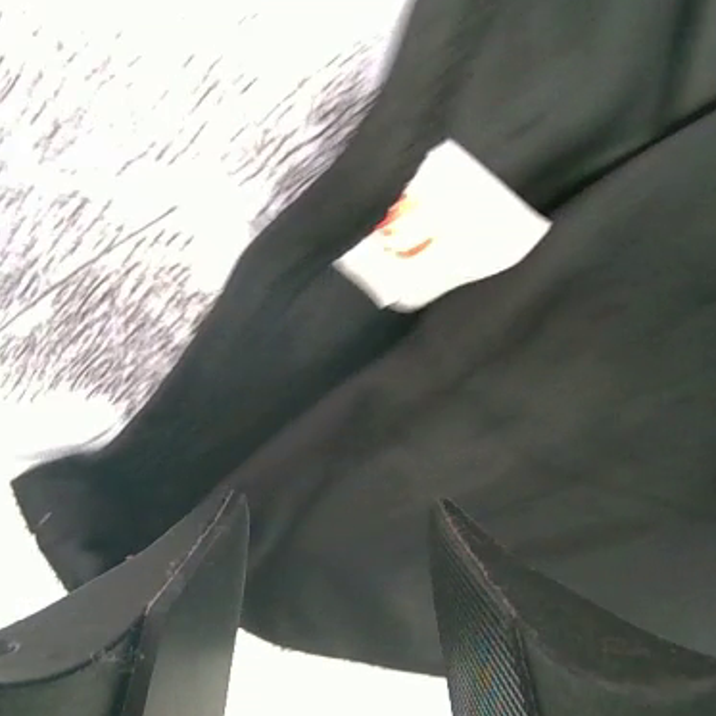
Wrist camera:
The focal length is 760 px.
(1) The gripper must shift which way to line up with the white label, left or right? Use a full sentence.
Solution: The white label is positioned to the gripper's right.
(2) How much does the wrist need to advance for the fingertips to be even with the white label (centimetres)? Use a full sentence.
Solution: The fingertips would come level with the white label after a forward move of 3.5 cm.
